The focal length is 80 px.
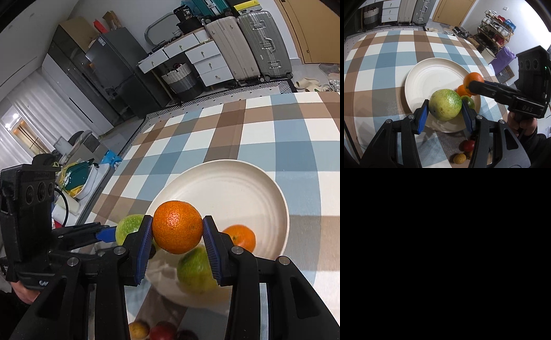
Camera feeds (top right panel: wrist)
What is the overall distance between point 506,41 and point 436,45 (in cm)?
150.7

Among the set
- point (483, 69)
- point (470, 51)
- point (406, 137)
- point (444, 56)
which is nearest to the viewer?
point (406, 137)

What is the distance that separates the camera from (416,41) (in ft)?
0.912

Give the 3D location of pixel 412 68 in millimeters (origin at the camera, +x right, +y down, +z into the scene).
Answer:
(-75, -28, 171)

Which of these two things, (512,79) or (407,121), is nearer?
(407,121)

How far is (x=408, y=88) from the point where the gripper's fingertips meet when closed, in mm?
81

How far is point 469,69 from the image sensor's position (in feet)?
0.995

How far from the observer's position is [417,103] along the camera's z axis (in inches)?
6.15

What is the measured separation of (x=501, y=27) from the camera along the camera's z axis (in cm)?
88.0

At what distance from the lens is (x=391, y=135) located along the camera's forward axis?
47 mm

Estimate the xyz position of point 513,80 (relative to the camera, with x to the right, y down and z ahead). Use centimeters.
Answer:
(130.8, -1.1, 111.1)

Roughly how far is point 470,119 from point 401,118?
0.133 meters

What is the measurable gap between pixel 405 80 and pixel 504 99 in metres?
0.204

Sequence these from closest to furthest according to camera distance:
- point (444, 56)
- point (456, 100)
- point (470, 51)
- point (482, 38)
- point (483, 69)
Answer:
point (456, 100), point (444, 56), point (483, 69), point (470, 51), point (482, 38)

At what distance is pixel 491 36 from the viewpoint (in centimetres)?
114.1

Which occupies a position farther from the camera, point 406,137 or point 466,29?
point 466,29

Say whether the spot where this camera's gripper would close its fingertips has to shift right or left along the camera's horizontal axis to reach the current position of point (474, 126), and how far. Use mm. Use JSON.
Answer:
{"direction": "right", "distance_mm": 30}

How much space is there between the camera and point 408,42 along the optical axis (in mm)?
256

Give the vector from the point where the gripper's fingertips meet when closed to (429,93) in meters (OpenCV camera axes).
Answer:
(-0.037, -0.006, 0.054)

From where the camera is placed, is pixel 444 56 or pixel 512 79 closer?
pixel 444 56

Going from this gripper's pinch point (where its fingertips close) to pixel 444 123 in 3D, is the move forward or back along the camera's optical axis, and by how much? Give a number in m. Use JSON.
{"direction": "forward", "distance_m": 0.022}

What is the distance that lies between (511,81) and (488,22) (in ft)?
3.916

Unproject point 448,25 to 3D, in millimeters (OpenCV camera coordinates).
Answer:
(105, -1617, 1906)

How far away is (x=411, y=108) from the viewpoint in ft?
0.413

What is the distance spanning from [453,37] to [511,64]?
1344 millimetres

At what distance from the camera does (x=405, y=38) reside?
266 mm

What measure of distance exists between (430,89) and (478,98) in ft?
0.443
